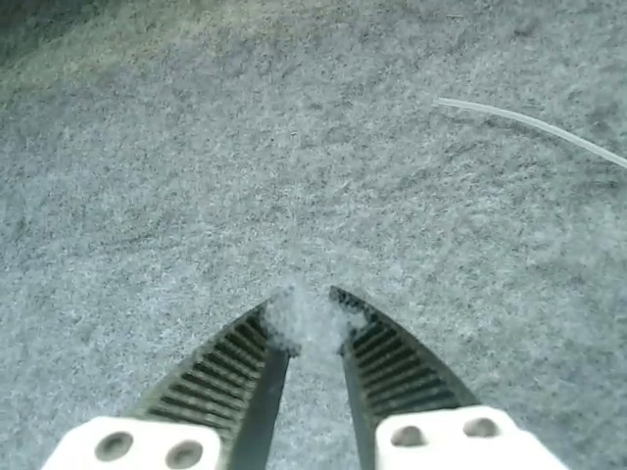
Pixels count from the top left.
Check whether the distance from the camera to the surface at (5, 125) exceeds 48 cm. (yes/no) No.
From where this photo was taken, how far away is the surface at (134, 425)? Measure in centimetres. About 7.7 cm.
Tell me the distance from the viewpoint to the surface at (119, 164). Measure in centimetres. About 26.0 cm.
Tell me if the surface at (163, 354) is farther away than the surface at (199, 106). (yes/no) No.
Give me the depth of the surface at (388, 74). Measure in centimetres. About 22.6 cm.
